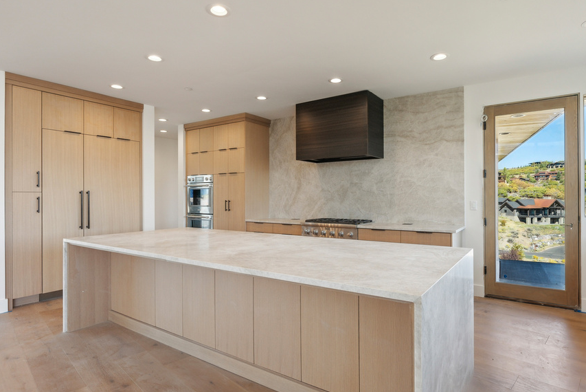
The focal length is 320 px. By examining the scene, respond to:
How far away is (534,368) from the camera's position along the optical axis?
2014 millimetres

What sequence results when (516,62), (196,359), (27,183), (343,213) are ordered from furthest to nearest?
1. (343,213)
2. (27,183)
3. (516,62)
4. (196,359)

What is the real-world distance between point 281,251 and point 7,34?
2826 millimetres

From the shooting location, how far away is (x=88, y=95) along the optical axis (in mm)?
4068

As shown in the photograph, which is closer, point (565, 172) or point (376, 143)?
point (565, 172)

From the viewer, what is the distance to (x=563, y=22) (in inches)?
87.5

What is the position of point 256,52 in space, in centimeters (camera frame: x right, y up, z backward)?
(-32, 128, -284)

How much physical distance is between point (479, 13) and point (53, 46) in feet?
11.2

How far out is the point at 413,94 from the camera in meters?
4.00

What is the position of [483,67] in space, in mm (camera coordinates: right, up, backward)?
(1927, 1298, -3073)

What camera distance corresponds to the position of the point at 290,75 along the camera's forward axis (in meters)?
3.40

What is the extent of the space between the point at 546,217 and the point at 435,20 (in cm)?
250

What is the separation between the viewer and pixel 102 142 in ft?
13.9

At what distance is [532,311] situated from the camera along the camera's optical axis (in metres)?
3.05

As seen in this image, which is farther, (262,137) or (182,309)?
(262,137)

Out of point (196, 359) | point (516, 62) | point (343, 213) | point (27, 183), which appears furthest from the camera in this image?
point (343, 213)

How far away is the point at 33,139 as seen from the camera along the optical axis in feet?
12.0

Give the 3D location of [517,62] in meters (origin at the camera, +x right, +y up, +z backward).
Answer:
(2.20, 1.30, -2.96)

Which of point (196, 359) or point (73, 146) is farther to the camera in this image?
point (73, 146)

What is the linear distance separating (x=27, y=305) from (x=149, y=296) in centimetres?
206

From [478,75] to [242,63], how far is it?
2509mm

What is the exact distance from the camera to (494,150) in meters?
3.52

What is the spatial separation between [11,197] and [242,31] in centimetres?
306
